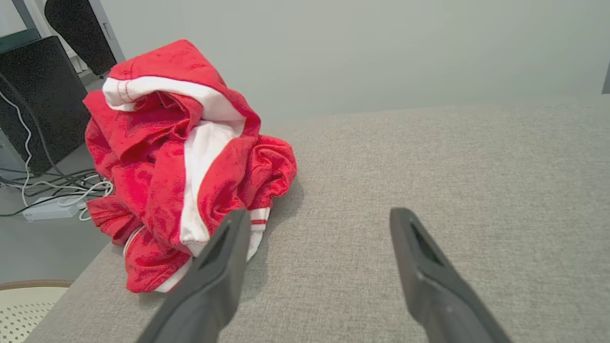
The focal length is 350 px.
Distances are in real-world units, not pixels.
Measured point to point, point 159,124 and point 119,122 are 1.5in apart.
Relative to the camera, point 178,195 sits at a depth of 8.3in.
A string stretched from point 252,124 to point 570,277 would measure 10.0in.
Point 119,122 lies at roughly 10.6in from the camera.
